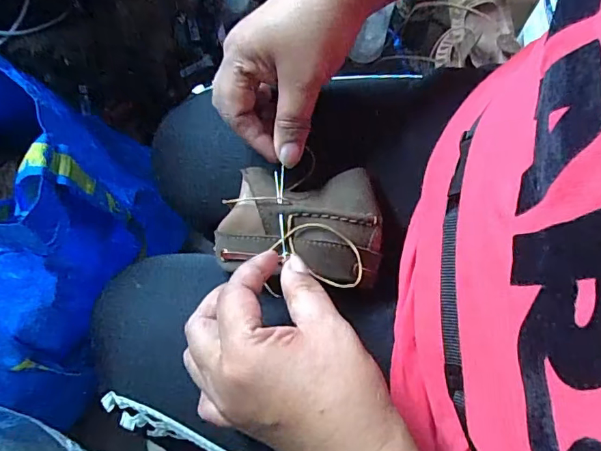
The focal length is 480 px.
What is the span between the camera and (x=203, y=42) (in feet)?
2.557

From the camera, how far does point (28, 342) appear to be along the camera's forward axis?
1.440ft

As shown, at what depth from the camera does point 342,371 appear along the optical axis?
0.221 meters

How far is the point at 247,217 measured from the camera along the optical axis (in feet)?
1.011

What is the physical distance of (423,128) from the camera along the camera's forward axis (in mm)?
353

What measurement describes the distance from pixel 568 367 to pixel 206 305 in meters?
0.179

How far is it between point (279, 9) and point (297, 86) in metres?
0.045

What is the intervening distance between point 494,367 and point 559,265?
51 millimetres

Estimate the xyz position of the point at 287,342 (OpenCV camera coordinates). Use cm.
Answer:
(-0.6, 5.6, 22.9)

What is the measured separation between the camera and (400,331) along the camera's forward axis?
0.942ft

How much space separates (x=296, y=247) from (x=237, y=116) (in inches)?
3.59

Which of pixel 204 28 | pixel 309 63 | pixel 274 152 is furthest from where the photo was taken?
pixel 204 28

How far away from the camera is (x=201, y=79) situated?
802 millimetres

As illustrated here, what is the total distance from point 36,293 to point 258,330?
0.886ft

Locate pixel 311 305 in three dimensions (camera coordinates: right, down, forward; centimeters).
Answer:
(0.6, 4.2, 25.0)

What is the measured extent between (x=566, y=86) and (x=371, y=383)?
148 mm

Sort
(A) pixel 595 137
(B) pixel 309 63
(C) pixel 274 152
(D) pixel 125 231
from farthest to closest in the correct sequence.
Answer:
(D) pixel 125 231 > (C) pixel 274 152 > (B) pixel 309 63 > (A) pixel 595 137

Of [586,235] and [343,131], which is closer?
[586,235]

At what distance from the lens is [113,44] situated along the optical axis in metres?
0.574

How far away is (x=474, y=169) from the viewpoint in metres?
0.220

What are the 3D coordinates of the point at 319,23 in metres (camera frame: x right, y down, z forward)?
(0.011, -0.115, 0.273)

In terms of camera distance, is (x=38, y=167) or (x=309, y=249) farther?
(x=38, y=167)

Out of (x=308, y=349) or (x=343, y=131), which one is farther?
(x=343, y=131)
